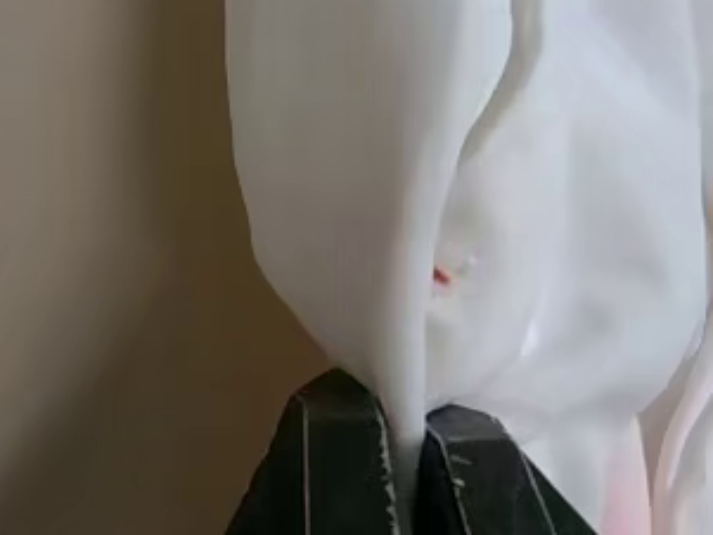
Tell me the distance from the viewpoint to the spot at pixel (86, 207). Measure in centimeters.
8.9
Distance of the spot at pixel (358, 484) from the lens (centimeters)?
7.0
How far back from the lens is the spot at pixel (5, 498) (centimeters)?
8.5
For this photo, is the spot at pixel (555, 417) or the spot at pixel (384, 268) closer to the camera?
spot at pixel (384, 268)
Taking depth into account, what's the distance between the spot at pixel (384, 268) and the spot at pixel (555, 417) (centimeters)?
4.2
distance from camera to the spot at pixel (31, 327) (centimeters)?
8.6
